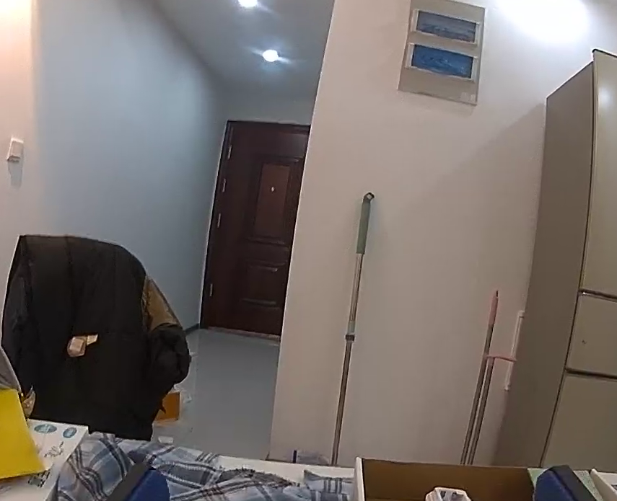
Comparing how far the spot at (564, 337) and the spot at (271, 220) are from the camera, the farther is the spot at (271, 220).
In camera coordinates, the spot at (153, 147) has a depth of 300 cm.
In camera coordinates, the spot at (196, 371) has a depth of 297 cm.
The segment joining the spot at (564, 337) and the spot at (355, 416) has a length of 87 cm.
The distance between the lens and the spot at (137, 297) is 133 cm.
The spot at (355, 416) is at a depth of 165 cm.
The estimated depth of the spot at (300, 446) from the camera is 168 cm.
